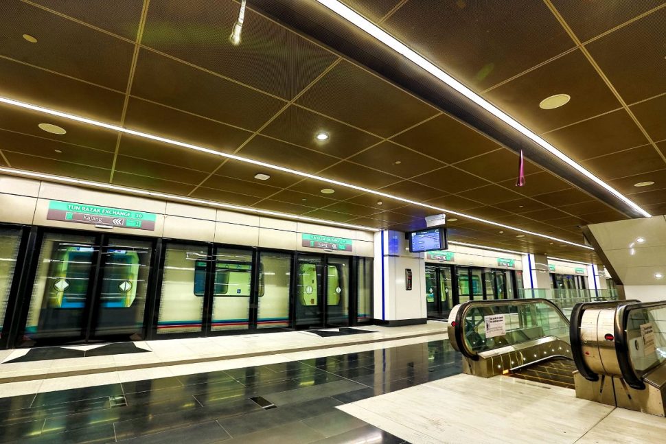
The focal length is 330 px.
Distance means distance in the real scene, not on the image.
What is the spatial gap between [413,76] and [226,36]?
171 cm

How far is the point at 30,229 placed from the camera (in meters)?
6.50

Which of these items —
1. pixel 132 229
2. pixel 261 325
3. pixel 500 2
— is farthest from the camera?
pixel 261 325

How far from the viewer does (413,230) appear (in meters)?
11.0

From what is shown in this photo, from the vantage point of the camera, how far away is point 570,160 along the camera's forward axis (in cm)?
511

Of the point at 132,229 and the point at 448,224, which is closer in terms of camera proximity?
the point at 132,229

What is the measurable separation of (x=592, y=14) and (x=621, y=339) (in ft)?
10.8

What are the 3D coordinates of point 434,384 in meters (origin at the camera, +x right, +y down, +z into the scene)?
(1.40, 2.25, 4.51)

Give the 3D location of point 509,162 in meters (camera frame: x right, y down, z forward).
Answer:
(2.73, -0.93, 5.05)

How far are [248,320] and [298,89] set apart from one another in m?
6.99

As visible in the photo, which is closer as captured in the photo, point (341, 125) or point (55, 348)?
point (341, 125)

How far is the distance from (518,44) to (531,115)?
1390mm

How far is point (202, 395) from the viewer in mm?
3977

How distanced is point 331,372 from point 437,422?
2.16m

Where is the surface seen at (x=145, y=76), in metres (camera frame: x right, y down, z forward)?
(-1.82, -1.41, 3.17)

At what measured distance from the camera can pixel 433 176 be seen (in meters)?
5.78

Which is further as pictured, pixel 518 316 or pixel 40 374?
pixel 518 316

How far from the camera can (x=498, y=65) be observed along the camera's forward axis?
2926mm

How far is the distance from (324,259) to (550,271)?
16.6 meters

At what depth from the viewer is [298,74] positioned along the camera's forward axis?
3105mm

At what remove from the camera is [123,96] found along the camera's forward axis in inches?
139

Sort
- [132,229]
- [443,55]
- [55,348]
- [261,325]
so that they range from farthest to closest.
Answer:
[261,325], [132,229], [55,348], [443,55]

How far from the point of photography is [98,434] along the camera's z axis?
294 centimetres
